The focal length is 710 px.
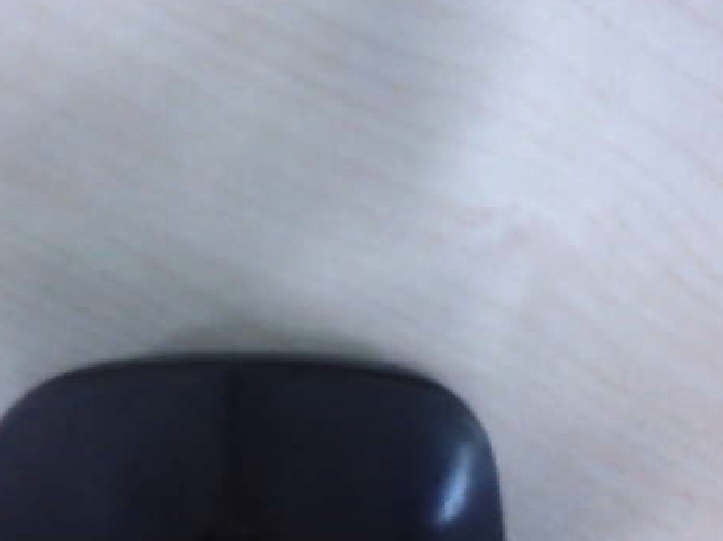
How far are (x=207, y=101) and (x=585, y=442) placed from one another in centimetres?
6.8

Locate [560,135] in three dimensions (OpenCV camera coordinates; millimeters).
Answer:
(23, -15, 83)

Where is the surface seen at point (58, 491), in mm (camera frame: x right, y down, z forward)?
(-36, 26, 83)

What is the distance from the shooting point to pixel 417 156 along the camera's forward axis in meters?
0.083

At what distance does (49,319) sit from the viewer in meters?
0.089

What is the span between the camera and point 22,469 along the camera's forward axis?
8.4 centimetres

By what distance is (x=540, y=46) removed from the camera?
0.257 feet

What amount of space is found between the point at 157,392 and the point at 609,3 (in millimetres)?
67

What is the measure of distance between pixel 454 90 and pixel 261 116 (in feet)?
0.071

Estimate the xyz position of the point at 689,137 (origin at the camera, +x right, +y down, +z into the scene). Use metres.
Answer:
(0.037, -0.015, 0.083)

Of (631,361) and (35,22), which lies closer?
(35,22)

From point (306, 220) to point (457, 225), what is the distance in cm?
1.8

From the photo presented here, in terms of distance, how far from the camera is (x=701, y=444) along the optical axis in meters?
0.101

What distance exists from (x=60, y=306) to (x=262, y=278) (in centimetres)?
2.6

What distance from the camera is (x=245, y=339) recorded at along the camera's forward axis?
0.091 meters

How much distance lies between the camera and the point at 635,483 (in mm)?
104

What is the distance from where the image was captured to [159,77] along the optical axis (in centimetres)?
7.8

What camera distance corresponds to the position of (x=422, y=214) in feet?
0.281

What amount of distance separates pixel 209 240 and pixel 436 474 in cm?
3.9
